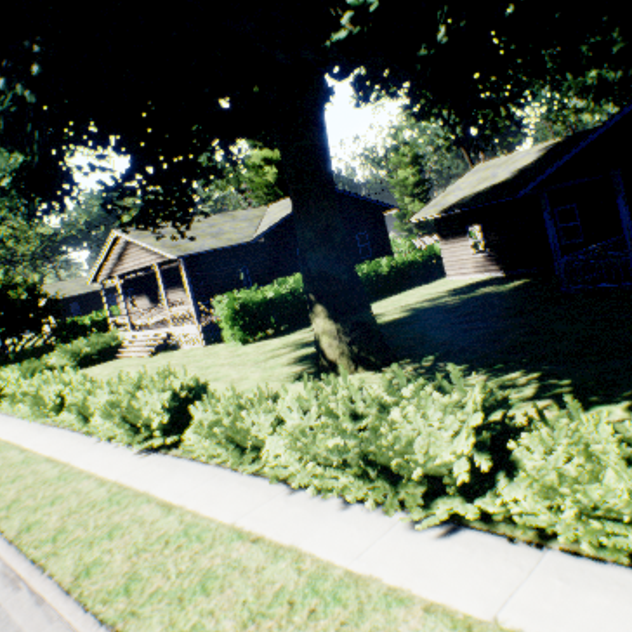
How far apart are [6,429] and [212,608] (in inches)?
597

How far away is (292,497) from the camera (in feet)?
27.1

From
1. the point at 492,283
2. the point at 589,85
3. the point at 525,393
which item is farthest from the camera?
the point at 589,85

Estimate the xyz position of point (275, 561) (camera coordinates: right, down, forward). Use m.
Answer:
(-0.46, 2.78, 6.70)

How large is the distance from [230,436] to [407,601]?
5.33 meters

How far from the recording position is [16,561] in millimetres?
8491

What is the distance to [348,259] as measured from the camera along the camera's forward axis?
14.7 meters

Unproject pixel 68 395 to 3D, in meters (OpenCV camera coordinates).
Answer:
(-7.58, 2.31, 17.58)

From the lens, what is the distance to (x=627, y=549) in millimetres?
5379

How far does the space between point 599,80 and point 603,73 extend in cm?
41

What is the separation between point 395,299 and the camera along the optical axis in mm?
27293

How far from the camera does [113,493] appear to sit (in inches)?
402

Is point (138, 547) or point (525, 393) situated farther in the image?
point (525, 393)

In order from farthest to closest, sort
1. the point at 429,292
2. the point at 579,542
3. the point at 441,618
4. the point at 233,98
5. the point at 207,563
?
the point at 429,292 → the point at 233,98 → the point at 207,563 → the point at 579,542 → the point at 441,618

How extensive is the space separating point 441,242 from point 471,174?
190 inches

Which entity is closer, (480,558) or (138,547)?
(480,558)

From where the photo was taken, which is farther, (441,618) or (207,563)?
(207,563)

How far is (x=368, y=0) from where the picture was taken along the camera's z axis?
25.3ft

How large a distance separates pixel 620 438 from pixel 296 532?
396 cm

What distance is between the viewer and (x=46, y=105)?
11461 mm

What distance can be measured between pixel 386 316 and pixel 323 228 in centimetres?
895

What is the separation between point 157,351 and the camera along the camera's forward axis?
2831 cm

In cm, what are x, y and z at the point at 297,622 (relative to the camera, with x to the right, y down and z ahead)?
(-16, 286, 556)
